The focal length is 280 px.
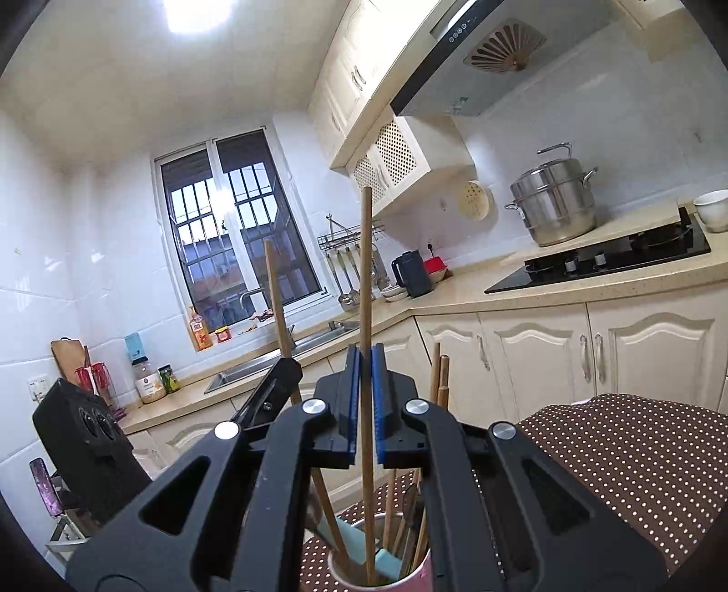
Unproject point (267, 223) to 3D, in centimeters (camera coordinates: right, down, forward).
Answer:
(-63.8, -37.8, 172.6)

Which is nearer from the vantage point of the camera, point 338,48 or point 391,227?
point 338,48

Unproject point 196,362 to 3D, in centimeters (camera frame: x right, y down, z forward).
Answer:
(-96.3, 46.3, 134.3)

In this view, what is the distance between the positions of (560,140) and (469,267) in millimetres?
930

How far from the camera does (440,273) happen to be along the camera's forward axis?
66.65 inches

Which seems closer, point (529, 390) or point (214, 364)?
point (529, 390)

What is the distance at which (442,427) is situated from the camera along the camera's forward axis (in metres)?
0.068

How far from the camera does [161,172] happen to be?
57.85 inches

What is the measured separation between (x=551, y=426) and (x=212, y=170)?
82.07 inches

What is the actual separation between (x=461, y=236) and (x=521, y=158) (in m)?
0.630

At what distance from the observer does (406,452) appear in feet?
0.210

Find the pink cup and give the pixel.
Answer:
(420, 575)

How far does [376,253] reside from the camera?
1.857 metres

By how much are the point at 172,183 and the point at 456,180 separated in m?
1.837

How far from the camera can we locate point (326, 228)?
1.763 m

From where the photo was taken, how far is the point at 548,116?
826 millimetres

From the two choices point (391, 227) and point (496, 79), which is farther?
point (391, 227)

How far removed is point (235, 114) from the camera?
5.218 ft
